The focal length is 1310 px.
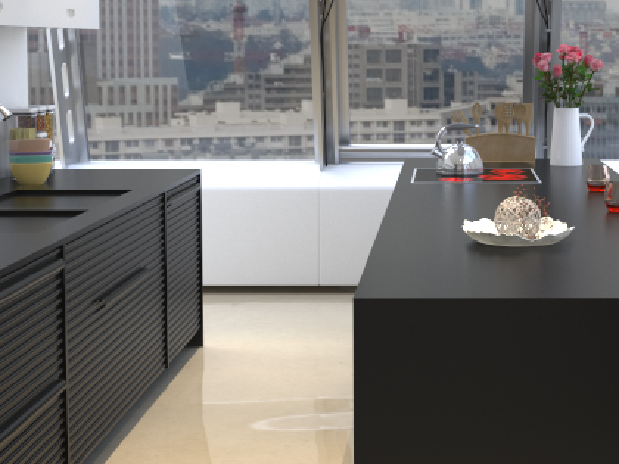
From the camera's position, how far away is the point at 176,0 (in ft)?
25.5

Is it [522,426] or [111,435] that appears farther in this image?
[111,435]

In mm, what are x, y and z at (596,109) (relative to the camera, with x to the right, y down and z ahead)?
(1734, -738, 7775)

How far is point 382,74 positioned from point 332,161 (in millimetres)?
638

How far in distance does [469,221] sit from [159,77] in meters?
4.30

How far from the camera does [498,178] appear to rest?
5.69 metres

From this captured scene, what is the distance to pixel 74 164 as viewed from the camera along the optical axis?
8063 mm

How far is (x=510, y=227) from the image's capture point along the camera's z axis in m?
3.85

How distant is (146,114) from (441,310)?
5.28 meters

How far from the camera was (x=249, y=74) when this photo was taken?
791 centimetres

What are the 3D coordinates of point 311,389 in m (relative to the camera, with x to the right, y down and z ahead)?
(0.01, 0.66, 5.59)

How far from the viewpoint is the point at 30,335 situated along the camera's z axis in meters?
3.86

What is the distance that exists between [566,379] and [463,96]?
4.94m

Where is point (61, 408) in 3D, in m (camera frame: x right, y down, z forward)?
(-0.75, 0.54, 4.16)

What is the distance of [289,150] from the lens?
8.09 m

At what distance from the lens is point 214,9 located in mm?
7767

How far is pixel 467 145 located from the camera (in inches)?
237

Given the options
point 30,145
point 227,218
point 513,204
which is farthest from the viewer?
point 227,218

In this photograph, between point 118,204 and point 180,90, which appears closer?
point 118,204

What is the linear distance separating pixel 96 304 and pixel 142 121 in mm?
3711

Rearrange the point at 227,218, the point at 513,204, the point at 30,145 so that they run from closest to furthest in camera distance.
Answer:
the point at 513,204, the point at 30,145, the point at 227,218

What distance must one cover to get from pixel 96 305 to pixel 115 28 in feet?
12.1

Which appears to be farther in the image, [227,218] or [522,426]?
[227,218]
